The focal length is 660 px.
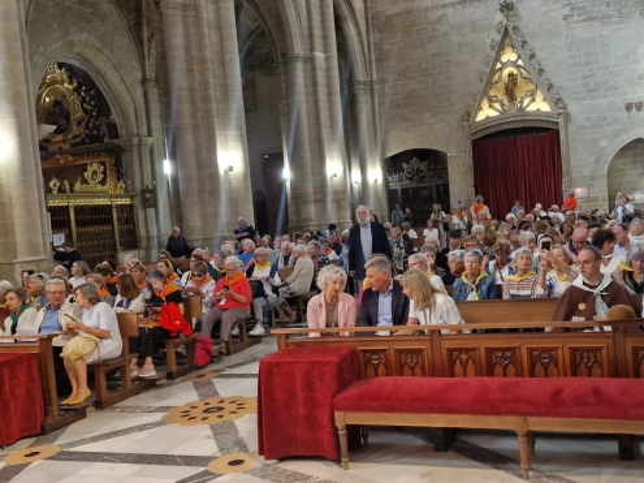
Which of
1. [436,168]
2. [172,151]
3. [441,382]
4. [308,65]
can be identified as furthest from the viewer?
[436,168]

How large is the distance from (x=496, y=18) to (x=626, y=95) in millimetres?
4753

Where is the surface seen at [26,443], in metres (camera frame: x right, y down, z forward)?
(-2.41, 1.65, 5.46)

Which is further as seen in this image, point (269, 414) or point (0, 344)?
point (0, 344)

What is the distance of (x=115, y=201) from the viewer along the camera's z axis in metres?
18.0

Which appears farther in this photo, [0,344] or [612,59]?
[612,59]

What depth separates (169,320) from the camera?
7181 millimetres

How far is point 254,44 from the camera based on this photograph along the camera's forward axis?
24527mm

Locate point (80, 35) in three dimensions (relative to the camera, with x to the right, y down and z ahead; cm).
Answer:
(-656, -558, 1811)

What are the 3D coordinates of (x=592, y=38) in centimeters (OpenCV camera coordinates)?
(824, -618, 1976)

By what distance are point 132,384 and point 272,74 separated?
63.1 feet

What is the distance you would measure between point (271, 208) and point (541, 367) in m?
21.1

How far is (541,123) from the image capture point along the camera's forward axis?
2082 centimetres

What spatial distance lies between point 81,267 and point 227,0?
303 inches

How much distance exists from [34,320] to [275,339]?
129 inches

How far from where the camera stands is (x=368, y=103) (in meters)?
22.5

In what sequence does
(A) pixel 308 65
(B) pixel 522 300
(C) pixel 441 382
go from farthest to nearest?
(A) pixel 308 65 > (B) pixel 522 300 > (C) pixel 441 382

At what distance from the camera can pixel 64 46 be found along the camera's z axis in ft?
58.3

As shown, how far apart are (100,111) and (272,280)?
523 inches

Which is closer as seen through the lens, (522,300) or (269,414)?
(269,414)

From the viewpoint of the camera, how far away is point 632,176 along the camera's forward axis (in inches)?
782

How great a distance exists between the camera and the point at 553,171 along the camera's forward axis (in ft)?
68.9

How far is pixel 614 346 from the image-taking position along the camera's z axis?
13.3 ft
